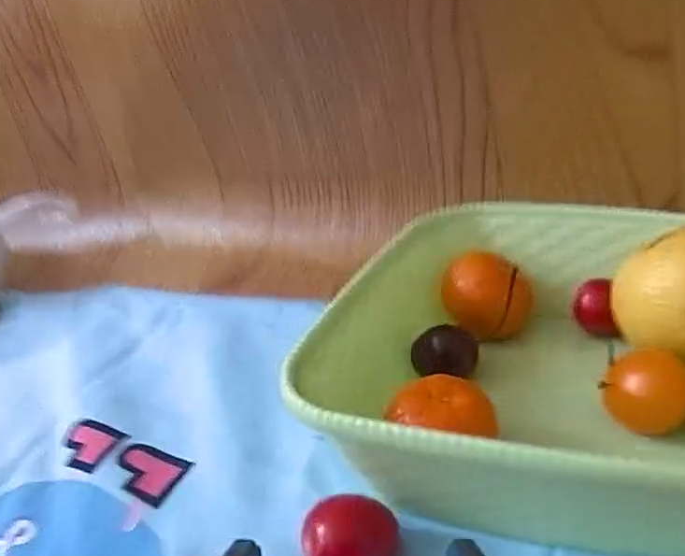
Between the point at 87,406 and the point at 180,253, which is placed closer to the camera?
the point at 87,406

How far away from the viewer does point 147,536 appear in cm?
23.8

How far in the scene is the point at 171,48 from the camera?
0.378 meters

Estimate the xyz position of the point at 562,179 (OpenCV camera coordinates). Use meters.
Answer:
(0.107, -0.051, 0.330)

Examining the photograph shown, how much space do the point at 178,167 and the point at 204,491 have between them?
0.241m

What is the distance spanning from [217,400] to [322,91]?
0.168m

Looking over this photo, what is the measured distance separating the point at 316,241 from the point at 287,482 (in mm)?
180

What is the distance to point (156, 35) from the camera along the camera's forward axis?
0.377 metres

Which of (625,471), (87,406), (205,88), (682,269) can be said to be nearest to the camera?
(625,471)

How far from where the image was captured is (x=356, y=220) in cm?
38.9

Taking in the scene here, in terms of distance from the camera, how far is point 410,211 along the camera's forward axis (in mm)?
373

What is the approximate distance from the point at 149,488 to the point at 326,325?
0.319ft

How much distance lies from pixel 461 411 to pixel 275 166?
22.9 centimetres

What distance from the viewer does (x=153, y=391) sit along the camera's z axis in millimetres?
323

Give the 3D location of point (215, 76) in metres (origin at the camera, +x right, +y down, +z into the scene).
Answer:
(-0.071, -0.115, 0.378)

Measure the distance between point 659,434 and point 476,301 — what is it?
97 millimetres

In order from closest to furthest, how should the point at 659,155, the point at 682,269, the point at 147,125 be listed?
the point at 682,269, the point at 659,155, the point at 147,125

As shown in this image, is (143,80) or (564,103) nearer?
(564,103)

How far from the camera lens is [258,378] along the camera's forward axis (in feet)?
1.031

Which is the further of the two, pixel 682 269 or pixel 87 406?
pixel 87 406

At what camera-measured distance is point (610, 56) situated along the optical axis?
0.285 metres

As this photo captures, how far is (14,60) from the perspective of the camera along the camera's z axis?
44.4 centimetres

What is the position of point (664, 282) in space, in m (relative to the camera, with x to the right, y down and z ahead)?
(0.116, -0.001, 0.233)
